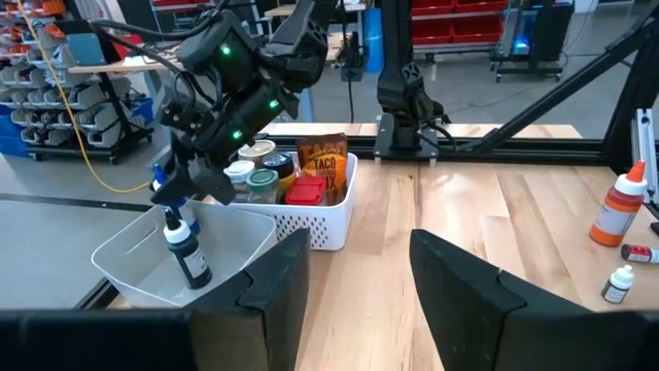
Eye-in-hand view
Which way must you shift to be aligned with the white bin located at (134,259): left or right? left
how far in front of the tool tip is the white bin located at (134,259), along the approach
Use centimeters. approx. 28.1cm
Q: Based on the wrist camera image, which vertical direction must the end effector shift to point directly at the white bin located at (134,259)? down
